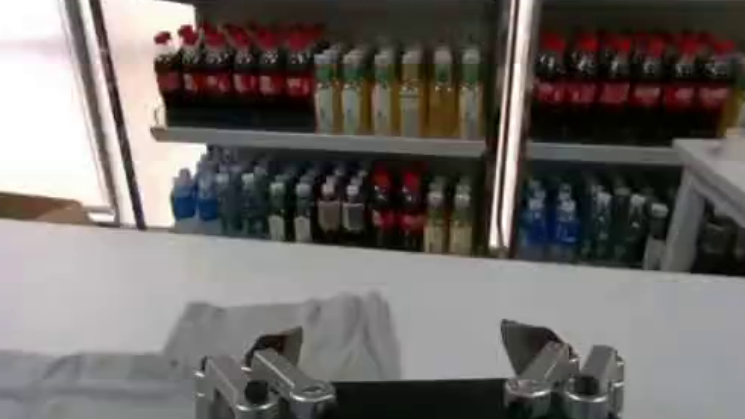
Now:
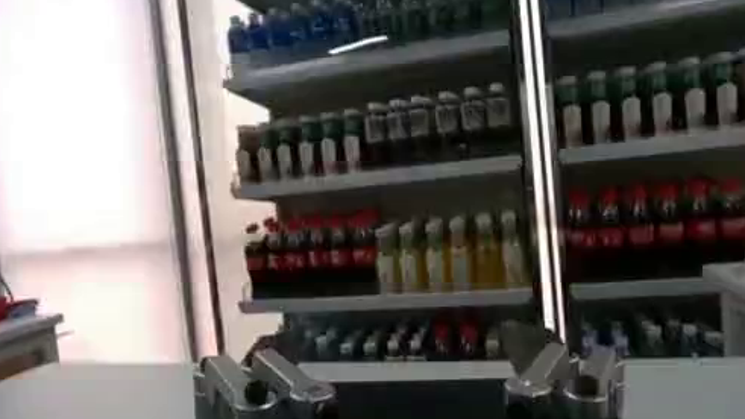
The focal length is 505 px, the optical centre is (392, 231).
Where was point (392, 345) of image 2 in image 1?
[327, 189]
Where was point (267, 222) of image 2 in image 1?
[183, 31]
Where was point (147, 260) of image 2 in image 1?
[35, 62]
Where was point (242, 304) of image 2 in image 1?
[154, 130]
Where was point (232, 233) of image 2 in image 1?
[143, 37]
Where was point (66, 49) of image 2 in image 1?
out of view
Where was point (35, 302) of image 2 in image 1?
out of view
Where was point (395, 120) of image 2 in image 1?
out of view
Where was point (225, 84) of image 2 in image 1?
out of view
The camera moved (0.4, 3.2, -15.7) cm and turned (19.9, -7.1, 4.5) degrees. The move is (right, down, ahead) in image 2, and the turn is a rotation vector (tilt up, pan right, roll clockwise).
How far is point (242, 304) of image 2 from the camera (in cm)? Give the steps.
In image 1: (154, 130)
Lens distortion: small
With the camera's turn undone = (154, 130) rotated by (-19.9, 7.1, -4.5) degrees = (227, 324)
Shift in y = 324 - 304 = 20 px
Pixels from centre = 324 - 231 = 93 px
Depth = (focal length × move down - pixels from centre × move ahead) / shift = (505 × 3.2 - 93 × (-15.7)) / 20 = (1616 - (-1460.1)) / 20 = 3076.1 / 20 = 153.8 cm
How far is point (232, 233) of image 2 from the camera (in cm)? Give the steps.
In image 1: (143, 37)
Lens distortion: small
With the camera's turn undone = (143, 37) rotated by (-19.9, 7.1, -4.5) degrees = (223, 241)
Shift in x = 223 - 232 = -9 px, too small to triangulate
Estimated depth ≈ 229.1 cm
